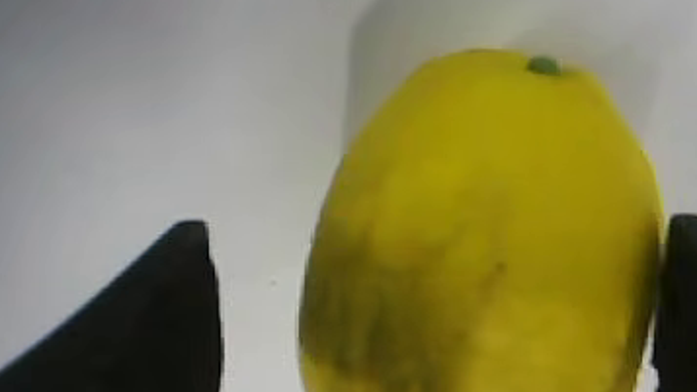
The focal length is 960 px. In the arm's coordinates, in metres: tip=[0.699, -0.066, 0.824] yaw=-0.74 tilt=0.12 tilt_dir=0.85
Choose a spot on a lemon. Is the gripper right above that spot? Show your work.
Lemon: at (477, 293)
Going straight down, the gripper lands at: (432, 285)
Error right in the image ≈ 0.005 m
Error up in the image ≈ 0.008 m
Image right, in the arm's axes = (cos(yaw), sin(yaw)) = (cos(-0.74), sin(-0.74)) = (0.738, -0.674)
Image up, in the arm's axes = (-sin(yaw), cos(yaw)) = (0.674, 0.738)
Move = error right * image right + error up * image up = 0.005 * (0.738, -0.674) + 0.008 * (0.674, 0.738) = (0.009, 0.003) m
Goal = tip + move = (0.699, -0.066) + (0.009, 0.003) = (0.708, -0.063) m
Distance to move = sqrt(0.009^2 + 0.003^2) = 0.009 m
Lined up (within 0.02 m)? 0.009 < 0.02, so yes
